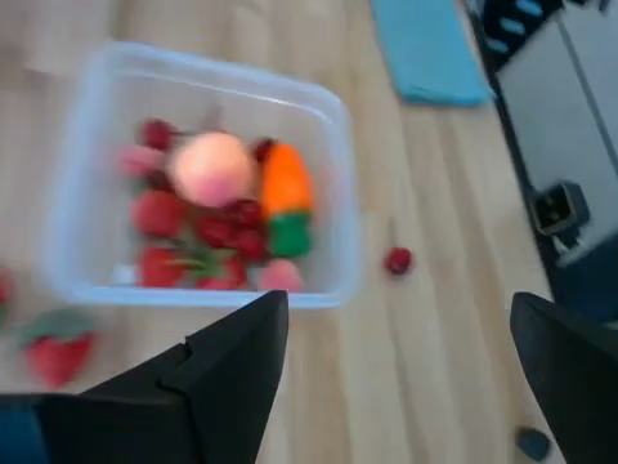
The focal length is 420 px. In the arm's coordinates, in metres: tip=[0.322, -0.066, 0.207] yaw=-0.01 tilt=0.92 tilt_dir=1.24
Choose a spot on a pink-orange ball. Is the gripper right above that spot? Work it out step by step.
Pink-orange ball: pixel (213, 169)
Where the gripper would land: (263, 403)
Gap right in the picture ~ -0.058 m
Gap up in the picture ~ 0.139 m
Picture right, in the arm's axes = (cos(yaw), sin(yaw)) = (cos(-0.01), sin(-0.01)) = (1.000, -0.010)
Picture up, in the arm's axes = (-sin(yaw), cos(yaw)) = (0.010, 1.000)
Move = gap right * picture right + gap up * picture up = -0.058 * (1.000, -0.010) + 0.139 * (0.010, 1.000) = (-0.057, 0.140) m
New position = tip + move = (0.322, -0.066) + (-0.057, 0.140) = (0.265, 0.074) m
Distance to move = sqrt((-0.057)**2 + 0.140**2) = 0.151 m
Lined up (within 0.02 m)? 0.151 >= 0.02, so no
